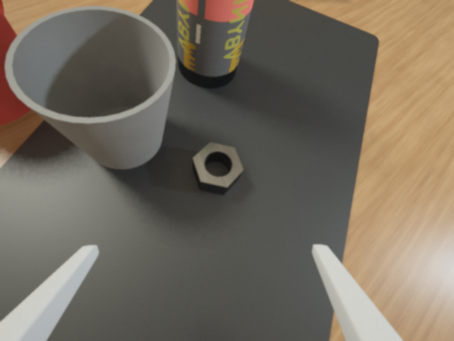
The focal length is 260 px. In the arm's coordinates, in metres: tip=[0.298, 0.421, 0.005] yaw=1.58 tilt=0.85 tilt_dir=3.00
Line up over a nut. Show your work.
Nut: at (222, 158)
Going straight down, the gripper lands at: (195, 267)
Gap right in the picture ~ 0.016 m
Gap up in the picture ~ 0.077 m
Picture right, in the arm's axes = (cos(yaw), sin(yaw)) = (cos(1.58), sin(1.58)) = (-0.009, 1.000)
Picture up, in the arm's axes = (-sin(yaw), cos(yaw)) = (-1.000, -0.009)
Move = gap right * picture right + gap up * picture up = 0.016 * (-0.009, 1.000) + 0.077 * (-1.000, -0.009) = (-0.077, 0.015) m
Goal = tip + move = (0.298, 0.421) + (-0.077, 0.015) = (0.221, 0.436) m
Distance to move = sqrt((-0.077)**2 + 0.015**2) = 0.078 m
Lined up already (within 0.02 m)? 0.078 >= 0.02, so no
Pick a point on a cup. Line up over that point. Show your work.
Cup: at (96, 80)
Going straight down, the gripper lands at: (195, 267)
Gap right in the picture ~ -0.076 m
Gap up in the picture ~ 0.119 m
Picture right, in the arm's axes = (cos(yaw), sin(yaw)) = (cos(1.58), sin(1.58)) = (-0.009, 1.000)
Picture up, in the arm's axes = (-sin(yaw), cos(yaw)) = (-1.000, -0.009)
Move = gap right * picture right + gap up * picture up = -0.076 * (-0.009, 1.000) + 0.119 * (-1.000, -0.009) = (-0.118, -0.077) m
Goal = tip + move = (0.298, 0.421) + (-0.118, -0.077) = (0.180, 0.344) m
Distance to move = sqrt((-0.118)**2 + (-0.077)**2) = 0.141 m
Lined up already (within 0.02 m)? 0.141 >= 0.02, so no
